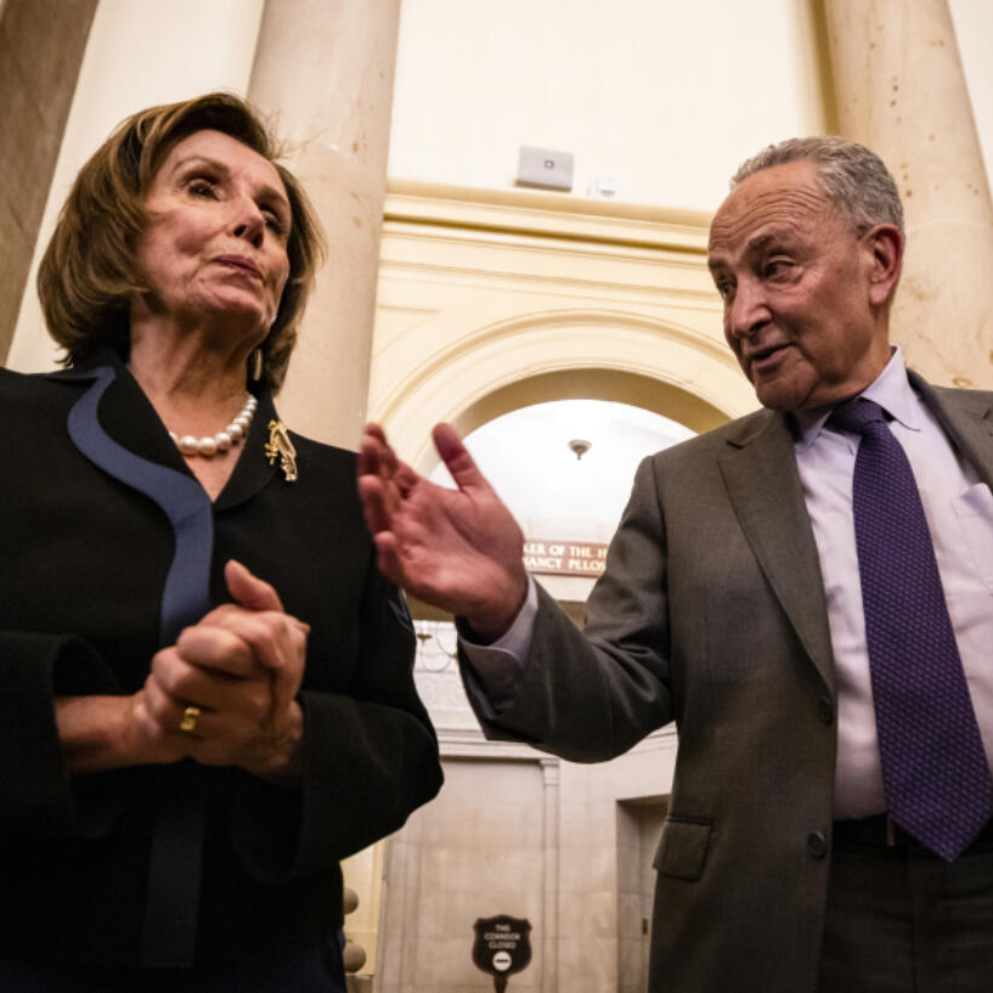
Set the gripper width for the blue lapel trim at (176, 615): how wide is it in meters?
The blue lapel trim at (176, 615): about 0.045 m.

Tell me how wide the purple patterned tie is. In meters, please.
Just about 0.082 m.

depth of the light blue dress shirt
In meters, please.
1.242 m, roughly.

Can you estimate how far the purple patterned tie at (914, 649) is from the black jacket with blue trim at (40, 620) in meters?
About 0.800 m.

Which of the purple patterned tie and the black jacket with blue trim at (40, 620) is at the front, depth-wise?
The black jacket with blue trim, I think.

